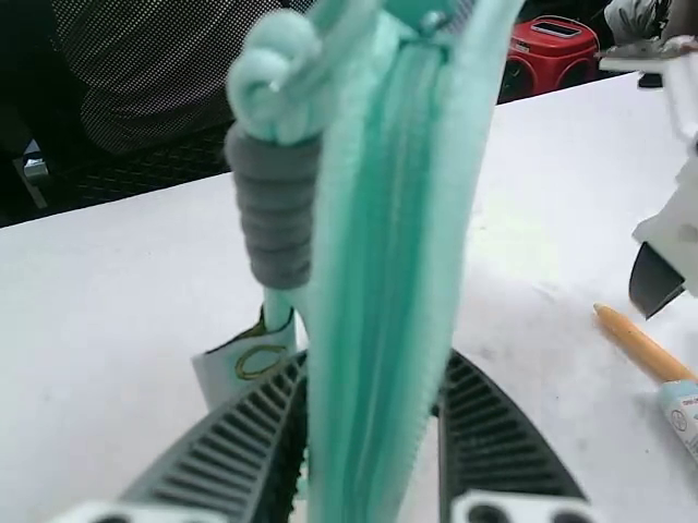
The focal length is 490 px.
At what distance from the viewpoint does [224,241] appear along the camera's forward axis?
0.36 metres

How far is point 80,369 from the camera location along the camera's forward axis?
282mm

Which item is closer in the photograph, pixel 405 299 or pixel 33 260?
pixel 405 299

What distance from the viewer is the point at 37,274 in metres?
0.34

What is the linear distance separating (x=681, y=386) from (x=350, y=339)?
0.712 ft

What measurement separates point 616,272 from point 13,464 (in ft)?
1.19

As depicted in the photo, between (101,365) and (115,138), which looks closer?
(101,365)

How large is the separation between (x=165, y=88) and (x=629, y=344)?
66.0 centimetres

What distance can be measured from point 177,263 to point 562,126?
0.38 metres

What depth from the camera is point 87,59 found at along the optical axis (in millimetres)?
638

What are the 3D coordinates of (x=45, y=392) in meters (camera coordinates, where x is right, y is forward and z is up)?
(-0.168, 0.271, -0.072)

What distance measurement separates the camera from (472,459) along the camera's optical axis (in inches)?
3.54

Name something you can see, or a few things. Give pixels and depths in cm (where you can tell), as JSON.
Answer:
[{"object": "teal knot", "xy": [278, 65]}, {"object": "translucent pouch", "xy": [382, 218], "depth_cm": 9.8}]

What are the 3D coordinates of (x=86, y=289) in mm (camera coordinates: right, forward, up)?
(-177, 331, -19)

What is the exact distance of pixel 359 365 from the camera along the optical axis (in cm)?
10.6

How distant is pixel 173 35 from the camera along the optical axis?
0.66 meters

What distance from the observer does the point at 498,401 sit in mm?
105

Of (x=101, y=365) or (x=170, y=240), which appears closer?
(x=101, y=365)
